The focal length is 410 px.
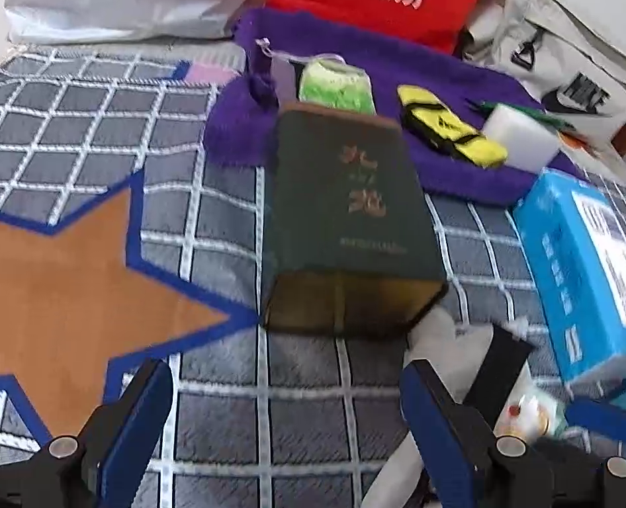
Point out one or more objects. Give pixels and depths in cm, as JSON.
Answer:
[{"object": "green pouch", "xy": [337, 86], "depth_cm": 29.5}, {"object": "white sponge", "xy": [522, 136], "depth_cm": 33.6}, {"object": "yellow pouch", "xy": [449, 129], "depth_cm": 32.7}]

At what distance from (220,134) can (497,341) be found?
20.0 cm

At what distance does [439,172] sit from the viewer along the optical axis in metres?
0.28

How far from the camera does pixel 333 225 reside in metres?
0.17

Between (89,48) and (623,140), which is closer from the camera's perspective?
(89,48)

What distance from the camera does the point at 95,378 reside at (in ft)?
0.53

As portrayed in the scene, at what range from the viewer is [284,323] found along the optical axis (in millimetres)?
198

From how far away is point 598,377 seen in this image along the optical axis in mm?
230

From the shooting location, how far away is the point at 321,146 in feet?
0.67

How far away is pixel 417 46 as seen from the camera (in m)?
0.40

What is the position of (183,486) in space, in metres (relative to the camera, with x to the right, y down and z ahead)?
(-0.054, 0.099, 0.146)

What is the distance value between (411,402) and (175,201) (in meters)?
0.18

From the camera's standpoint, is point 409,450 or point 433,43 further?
point 433,43

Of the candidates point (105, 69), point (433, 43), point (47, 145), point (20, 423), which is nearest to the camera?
point (20, 423)

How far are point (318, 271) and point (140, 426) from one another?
0.314 ft

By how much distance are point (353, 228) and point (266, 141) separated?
0.347 ft

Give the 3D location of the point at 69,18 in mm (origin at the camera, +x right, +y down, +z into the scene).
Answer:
(-226, -227, 286)

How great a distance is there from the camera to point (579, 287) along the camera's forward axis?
233 mm
